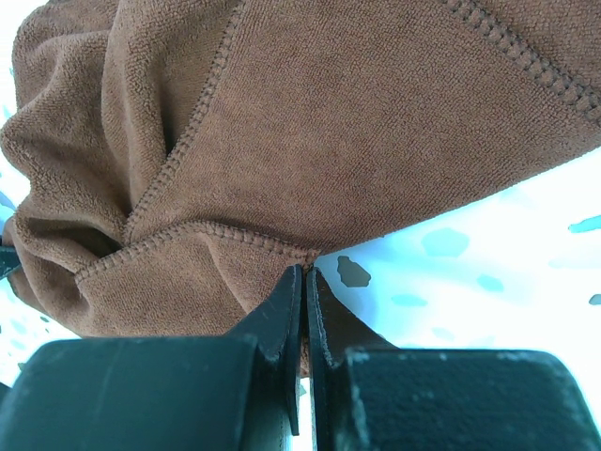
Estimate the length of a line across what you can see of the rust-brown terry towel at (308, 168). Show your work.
Actual span ≈ 23.5 cm
Opposite edges: (17, 168), (550, 168)
Span in pixels = 550 - 17 = 533 px
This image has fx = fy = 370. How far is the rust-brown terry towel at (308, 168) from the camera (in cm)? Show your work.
Depth = focal length · actual span / span in pixels = 370 · 23.5 / 533 = 16.3 cm
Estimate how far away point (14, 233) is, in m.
0.208
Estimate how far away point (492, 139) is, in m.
0.136
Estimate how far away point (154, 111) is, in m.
0.163
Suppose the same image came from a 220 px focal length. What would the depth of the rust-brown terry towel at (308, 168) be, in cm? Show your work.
Depth = focal length · actual span / span in pixels = 220 · 23.5 / 533 = 9.7 cm
